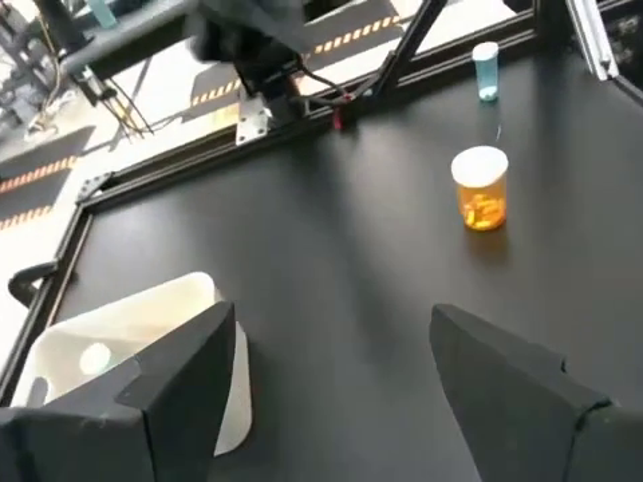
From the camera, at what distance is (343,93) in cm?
62.8

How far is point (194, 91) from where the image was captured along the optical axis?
2742 mm

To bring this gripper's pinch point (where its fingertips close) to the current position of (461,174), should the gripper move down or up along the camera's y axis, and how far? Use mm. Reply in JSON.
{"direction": "up", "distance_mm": 78}

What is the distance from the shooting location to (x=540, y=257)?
1.268ft

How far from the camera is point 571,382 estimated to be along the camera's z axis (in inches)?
2.64

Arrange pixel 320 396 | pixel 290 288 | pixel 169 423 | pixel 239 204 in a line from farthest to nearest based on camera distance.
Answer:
pixel 239 204
pixel 290 288
pixel 320 396
pixel 169 423

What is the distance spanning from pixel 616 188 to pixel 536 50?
266 mm

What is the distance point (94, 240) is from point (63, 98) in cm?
385.7

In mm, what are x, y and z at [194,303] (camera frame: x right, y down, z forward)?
(-120, 59, 404)

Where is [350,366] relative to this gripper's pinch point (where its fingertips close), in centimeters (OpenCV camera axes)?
(2.1, 8.8, 26.7)

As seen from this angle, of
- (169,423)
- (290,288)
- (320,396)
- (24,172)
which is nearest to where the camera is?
(169,423)

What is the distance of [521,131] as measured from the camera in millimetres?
494

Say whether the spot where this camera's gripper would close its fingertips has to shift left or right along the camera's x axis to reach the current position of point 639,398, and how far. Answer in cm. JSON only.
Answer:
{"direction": "right", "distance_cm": 4.2}

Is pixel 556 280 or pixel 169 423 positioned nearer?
pixel 169 423

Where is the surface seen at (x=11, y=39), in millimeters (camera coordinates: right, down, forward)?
(-2515, -1637, 3349)

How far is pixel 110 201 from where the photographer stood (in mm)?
680

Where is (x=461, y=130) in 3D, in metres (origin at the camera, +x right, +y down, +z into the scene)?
(0.166, -0.132, 0.527)

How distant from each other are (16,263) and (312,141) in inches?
92.18

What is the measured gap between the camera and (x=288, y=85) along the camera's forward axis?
23.49 inches

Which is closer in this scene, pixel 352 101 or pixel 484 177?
pixel 484 177

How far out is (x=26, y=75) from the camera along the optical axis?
3487 millimetres

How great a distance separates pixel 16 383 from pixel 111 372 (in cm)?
54.7

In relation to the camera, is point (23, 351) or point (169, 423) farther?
point (23, 351)

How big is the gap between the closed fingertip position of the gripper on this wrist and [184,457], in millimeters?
51

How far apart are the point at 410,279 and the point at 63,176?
296.5 centimetres

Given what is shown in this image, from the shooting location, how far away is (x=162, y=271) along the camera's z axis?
539 mm

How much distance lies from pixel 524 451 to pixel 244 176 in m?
0.576
